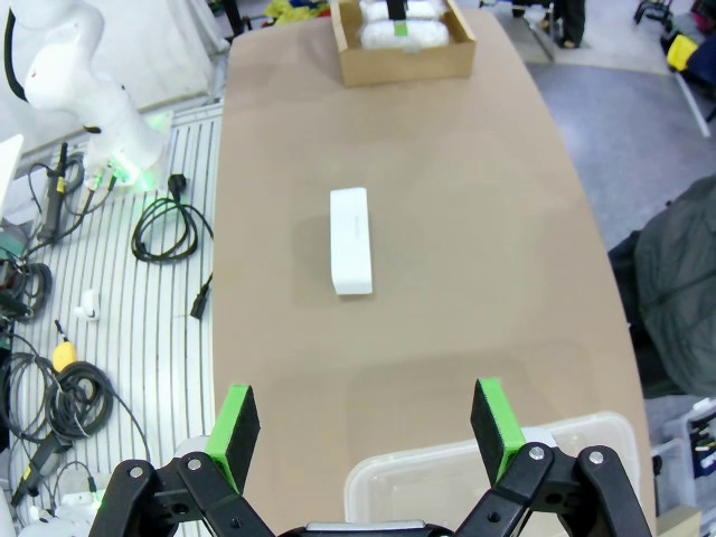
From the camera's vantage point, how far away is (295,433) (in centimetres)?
49.2

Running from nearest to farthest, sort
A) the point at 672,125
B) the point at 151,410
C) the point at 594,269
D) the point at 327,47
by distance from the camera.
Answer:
1. the point at 594,269
2. the point at 151,410
3. the point at 327,47
4. the point at 672,125

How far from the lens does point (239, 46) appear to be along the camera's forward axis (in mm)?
771

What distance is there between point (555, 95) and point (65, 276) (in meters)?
2.243

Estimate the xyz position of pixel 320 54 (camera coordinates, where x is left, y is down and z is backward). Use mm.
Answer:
(76, -447, -736)

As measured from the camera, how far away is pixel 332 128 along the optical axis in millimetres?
661

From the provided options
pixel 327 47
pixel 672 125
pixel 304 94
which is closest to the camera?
pixel 304 94

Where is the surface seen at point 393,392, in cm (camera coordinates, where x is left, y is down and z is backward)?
(-4.4, 14.6, -50.4)

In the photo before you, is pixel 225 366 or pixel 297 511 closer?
pixel 297 511

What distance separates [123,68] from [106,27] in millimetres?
271

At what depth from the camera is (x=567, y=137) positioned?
68.94 inches

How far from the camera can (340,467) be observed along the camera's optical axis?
1.554 feet

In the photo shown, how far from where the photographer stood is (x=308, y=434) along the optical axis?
0.491 metres

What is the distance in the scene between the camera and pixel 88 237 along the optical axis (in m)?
0.780

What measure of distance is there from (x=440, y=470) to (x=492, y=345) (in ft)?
0.579

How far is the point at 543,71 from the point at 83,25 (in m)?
2.195

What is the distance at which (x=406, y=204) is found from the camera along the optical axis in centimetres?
59.9

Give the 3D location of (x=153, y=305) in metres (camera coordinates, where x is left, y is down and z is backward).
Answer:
(0.389, 0.055, -0.712)

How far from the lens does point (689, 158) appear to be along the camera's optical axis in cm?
169.6

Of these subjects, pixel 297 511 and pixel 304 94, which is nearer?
pixel 297 511

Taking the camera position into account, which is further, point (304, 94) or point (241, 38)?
point (241, 38)

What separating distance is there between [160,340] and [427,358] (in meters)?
0.485

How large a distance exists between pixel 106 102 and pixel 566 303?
2.850ft
